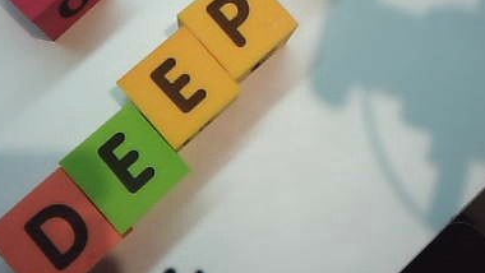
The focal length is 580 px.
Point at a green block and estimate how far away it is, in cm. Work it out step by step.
Location: (124, 167)
Edge pixels: (94, 131), (156, 202)
Apparent size = √((156 − 94)² + (202 − 131)²) = 94 px
True size ≈ 5.1 cm
Depth = focal length × true size ÷ apparent size = 580 × 5.1 ÷ 94 = 31.5 cm
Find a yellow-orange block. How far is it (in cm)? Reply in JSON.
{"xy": [235, 18], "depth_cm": 33.0}
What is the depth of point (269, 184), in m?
0.363
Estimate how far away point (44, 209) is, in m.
0.303
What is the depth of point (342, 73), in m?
0.379
